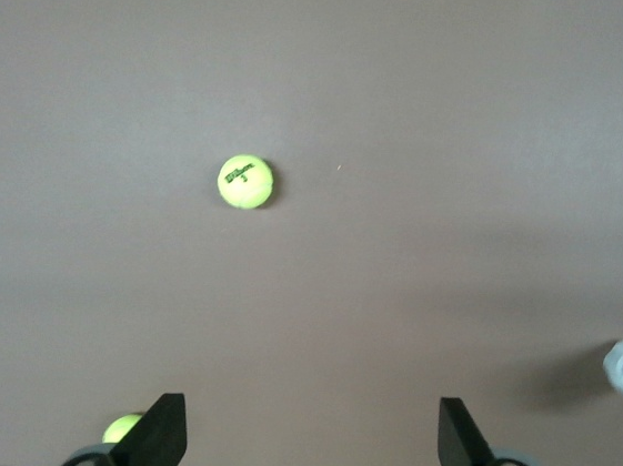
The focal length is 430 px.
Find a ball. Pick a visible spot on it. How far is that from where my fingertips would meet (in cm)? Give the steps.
Where the fingertips would meet: pixel (312, 421), depth ≈ 16.4 cm
Ball: pixel (245, 175), depth ≈ 53.4 cm
Ahead = object depth − fingertip depth = 53.4 − 16.4 = 37.0 cm
Right of the fingertips ≈ -10.6 cm
Down from the fingertips ≈ -16.5 cm
Distance = √(ahead² + right² + down²) = √(37.0² + (-10.6)² + (-16.5)²) = 41.9 cm
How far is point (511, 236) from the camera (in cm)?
59.3
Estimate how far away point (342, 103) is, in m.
0.57
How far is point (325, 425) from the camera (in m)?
0.65
